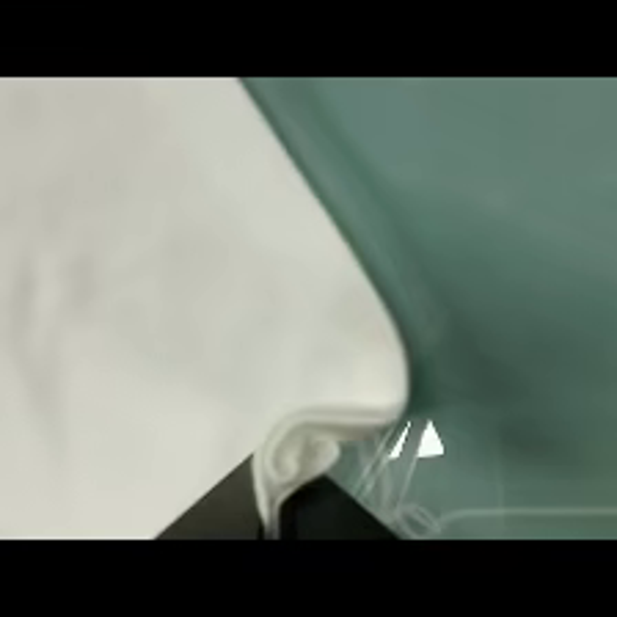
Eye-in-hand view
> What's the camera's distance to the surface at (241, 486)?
Approximately 16.0 cm.
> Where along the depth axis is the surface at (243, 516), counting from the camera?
Roughly 14.1 cm from the viewpoint.
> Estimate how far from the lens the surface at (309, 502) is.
14.6 cm or so.
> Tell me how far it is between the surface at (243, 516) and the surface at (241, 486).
That's roughly 1.9 cm.
